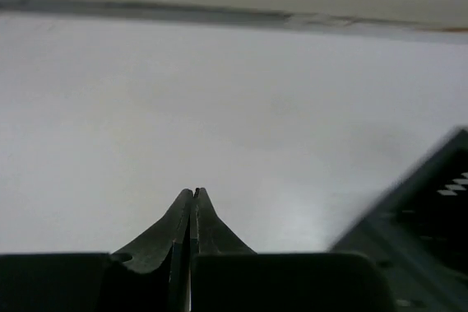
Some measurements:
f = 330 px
from the fingertips, is the box @ column 427, row 217 under 0.1 m away No.
